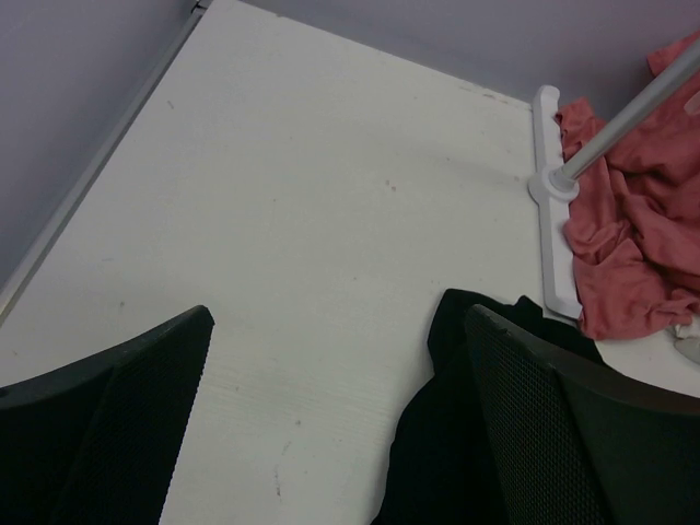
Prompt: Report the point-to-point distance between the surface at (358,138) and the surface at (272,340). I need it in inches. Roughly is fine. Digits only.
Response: 11

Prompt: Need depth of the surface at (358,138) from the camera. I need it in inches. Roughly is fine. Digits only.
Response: 21

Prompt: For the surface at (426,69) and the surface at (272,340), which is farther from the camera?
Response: surface at (426,69)

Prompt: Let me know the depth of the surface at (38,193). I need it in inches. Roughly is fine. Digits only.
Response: 16

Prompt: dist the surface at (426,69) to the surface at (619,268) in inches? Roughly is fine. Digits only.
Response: 15

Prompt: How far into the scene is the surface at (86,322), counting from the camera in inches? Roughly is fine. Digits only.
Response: 15

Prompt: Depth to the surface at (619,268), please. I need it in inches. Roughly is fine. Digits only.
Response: 20

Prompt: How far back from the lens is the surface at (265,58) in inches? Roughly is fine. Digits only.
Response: 22

